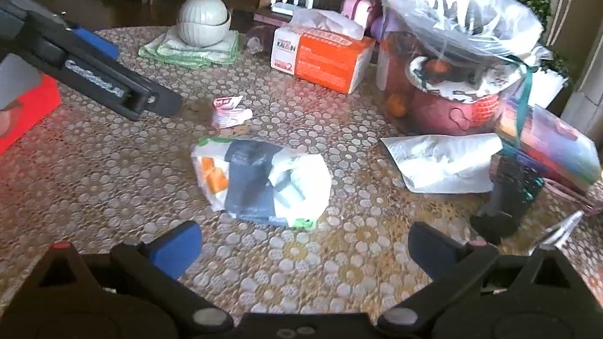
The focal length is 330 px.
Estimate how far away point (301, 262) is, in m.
0.248
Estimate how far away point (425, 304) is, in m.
0.060
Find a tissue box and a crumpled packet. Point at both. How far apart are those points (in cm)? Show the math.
Tissue box: pixel (322, 56), depth ≈ 43.8 cm
Crumpled packet: pixel (266, 184), depth ≈ 24.1 cm
Offset in the image plane ≈ 16.3 cm
Depth offset = 43.8 - 24.1 = 19.7 cm
Straight-line distance = sqrt(offset in the image plane^2 + depth offset^2) = sqrt(16.3^2 + 19.7^2) = 25.6 cm
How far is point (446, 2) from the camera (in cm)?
31.8
